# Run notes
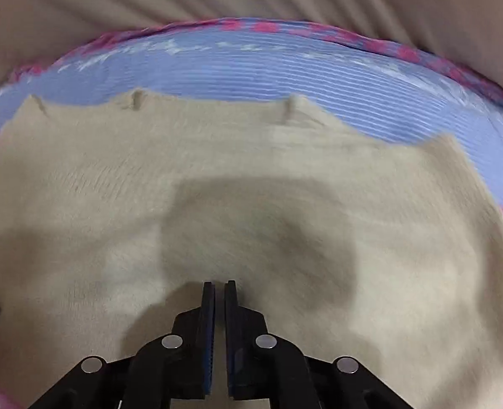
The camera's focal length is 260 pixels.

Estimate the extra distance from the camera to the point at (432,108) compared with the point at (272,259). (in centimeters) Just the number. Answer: 7.2
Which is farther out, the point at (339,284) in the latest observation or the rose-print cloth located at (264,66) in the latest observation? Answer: rose-print cloth located at (264,66) in the latest observation
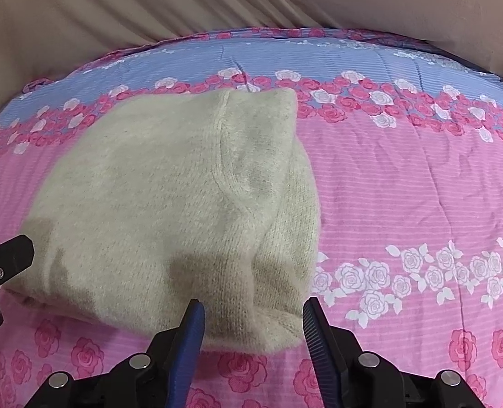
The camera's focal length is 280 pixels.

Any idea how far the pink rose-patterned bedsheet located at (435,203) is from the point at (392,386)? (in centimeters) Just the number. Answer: 25.1
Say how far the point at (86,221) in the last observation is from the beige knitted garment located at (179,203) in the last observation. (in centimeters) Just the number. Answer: 8.4
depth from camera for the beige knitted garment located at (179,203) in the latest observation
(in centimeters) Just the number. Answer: 20.6
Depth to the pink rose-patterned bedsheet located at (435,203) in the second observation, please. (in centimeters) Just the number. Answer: 25.1
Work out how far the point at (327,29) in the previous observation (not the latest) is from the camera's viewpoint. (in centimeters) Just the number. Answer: 24.7
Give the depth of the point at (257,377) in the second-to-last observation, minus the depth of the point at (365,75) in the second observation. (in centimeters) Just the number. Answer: -33.6
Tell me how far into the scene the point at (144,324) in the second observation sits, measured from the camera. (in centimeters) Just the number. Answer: 16.3
